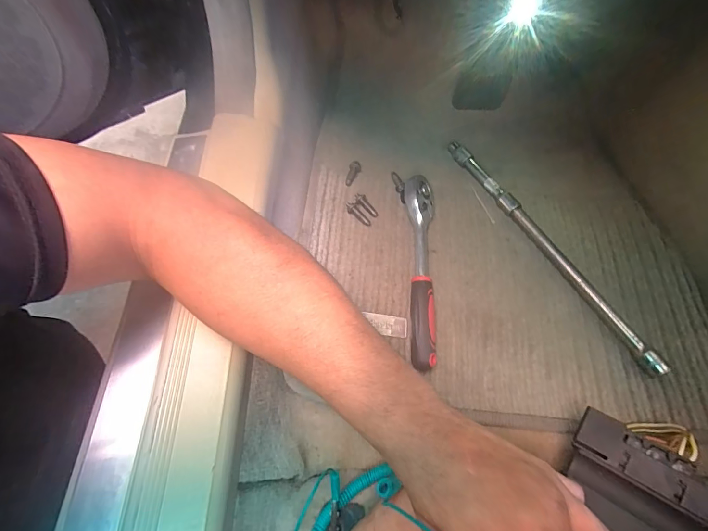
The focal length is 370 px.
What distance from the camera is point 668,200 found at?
1.546 feet

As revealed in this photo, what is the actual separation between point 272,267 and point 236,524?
19.2 centimetres

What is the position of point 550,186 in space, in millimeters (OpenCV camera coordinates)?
(284, -114, 528)

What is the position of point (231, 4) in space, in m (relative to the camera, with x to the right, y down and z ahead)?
(-0.114, -0.244, 0.344)

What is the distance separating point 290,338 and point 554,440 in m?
0.308

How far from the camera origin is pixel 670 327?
1.351 ft

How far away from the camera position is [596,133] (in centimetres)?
54.8

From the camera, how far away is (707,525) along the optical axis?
0.261m

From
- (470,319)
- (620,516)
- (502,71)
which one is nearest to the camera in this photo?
(620,516)

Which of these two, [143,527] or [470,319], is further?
[470,319]

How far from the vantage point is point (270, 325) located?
241 mm

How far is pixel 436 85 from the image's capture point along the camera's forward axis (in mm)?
600

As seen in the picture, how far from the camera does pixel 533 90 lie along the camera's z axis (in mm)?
568

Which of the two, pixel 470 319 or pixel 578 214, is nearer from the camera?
pixel 470 319

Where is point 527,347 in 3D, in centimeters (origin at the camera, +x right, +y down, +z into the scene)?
(19.3, 9.0, 41.1)

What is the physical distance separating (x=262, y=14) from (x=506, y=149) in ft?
1.281

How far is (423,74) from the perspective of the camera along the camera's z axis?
59.7cm

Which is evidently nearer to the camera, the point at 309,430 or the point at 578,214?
the point at 309,430

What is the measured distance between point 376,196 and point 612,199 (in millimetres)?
326

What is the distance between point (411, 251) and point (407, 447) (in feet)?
0.881

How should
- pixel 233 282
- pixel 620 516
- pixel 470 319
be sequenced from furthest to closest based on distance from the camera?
pixel 470 319
pixel 620 516
pixel 233 282

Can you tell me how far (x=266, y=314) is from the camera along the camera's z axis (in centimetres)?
24.0
